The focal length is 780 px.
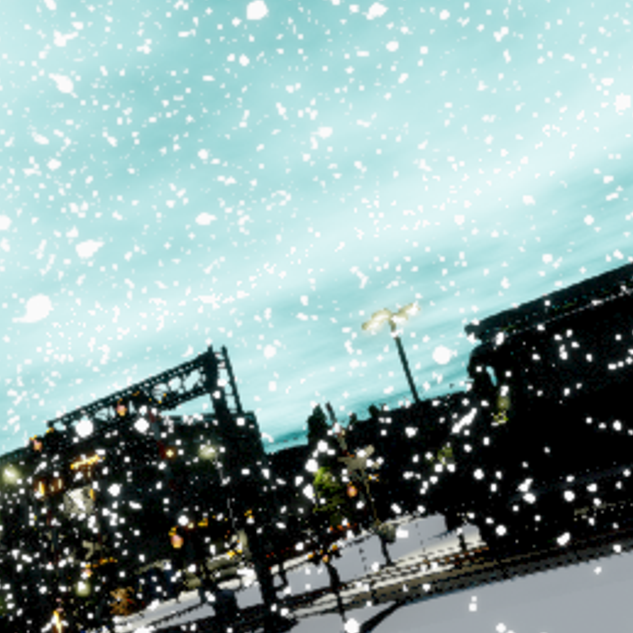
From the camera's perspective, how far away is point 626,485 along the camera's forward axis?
24894 millimetres

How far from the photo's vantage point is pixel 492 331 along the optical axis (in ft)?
148

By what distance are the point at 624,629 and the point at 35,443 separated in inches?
862

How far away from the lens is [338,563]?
48.6 m

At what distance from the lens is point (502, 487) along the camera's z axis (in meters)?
26.9

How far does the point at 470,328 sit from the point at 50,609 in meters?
34.3

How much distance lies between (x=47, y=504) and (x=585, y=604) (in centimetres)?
3308

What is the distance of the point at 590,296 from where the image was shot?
141ft

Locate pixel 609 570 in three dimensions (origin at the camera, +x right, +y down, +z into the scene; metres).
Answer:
(6.90, 6.01, 18.47)

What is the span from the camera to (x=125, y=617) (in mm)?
56330

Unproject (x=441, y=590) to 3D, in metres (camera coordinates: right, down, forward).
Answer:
(3.51, 7.75, 22.12)

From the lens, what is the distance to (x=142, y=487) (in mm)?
65799

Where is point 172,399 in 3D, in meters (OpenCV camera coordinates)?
(-4.77, 2.81, 25.97)

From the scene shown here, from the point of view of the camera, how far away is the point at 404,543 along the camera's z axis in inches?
1903

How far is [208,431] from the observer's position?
76.2 meters
